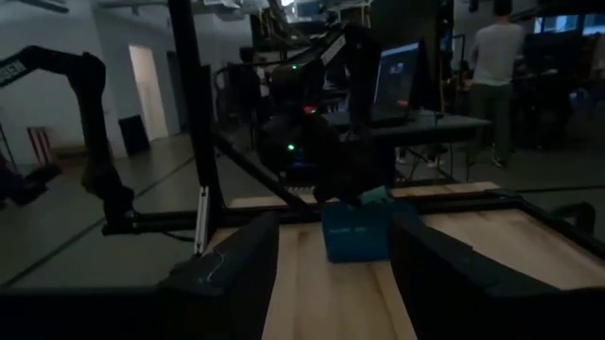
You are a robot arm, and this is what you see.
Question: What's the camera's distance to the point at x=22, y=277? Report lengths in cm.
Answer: 212 cm

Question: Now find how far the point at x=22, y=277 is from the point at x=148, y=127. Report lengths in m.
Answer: 3.89 m

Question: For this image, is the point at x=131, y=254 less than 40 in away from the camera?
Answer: No

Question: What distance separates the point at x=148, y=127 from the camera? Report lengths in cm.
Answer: 559 cm

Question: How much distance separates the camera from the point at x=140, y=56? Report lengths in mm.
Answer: 5332 mm

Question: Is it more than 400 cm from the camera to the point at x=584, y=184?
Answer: No

